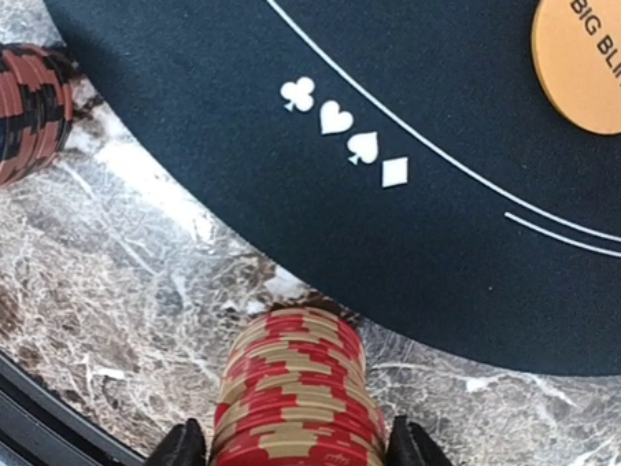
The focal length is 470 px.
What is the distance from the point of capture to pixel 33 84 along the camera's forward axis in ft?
0.313

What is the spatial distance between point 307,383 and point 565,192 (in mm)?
91

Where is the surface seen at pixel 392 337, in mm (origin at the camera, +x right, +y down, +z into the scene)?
(25, 32, 140)

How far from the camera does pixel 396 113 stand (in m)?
0.118

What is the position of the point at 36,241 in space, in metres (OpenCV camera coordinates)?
(-0.085, 0.004, 0.129)

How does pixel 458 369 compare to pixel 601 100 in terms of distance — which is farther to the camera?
pixel 458 369

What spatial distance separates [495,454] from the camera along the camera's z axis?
0.158 meters

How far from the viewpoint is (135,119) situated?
0.116 meters

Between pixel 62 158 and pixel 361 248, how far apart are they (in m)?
0.089

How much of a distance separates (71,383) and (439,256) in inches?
5.07

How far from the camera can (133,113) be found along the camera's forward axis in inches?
4.56

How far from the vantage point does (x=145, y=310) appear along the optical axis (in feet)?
0.445

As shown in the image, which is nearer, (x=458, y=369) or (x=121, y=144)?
(x=121, y=144)

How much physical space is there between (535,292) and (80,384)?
6.05 inches

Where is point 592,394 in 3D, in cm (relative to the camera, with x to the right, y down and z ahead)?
(10.8, 6.3, 15.1)

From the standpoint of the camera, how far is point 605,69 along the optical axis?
11.0cm

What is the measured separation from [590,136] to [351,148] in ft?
0.237

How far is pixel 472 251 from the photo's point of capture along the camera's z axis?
129mm

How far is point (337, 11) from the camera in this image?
0.109 meters

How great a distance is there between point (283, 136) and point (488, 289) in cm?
7.5
